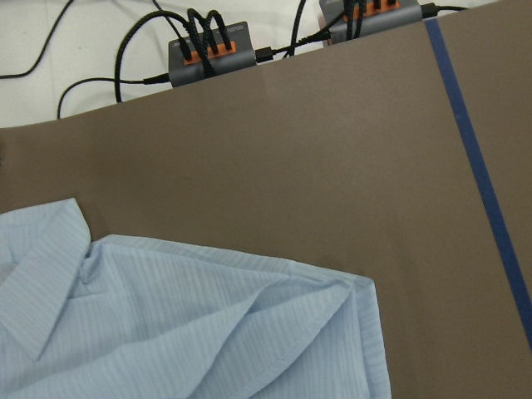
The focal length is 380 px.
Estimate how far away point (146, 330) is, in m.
0.286
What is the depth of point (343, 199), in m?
0.289
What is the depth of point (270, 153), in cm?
30.4
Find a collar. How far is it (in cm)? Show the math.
Position in the image: (51, 234)
Opposite edges: (45, 204), (45, 346)
Apparent size = 346 - 204 = 142 px
Physical size: about 11.0 cm
Depth = focal length * physical size / apparent size = 380 * 11.0 / 142 = 29.4 cm
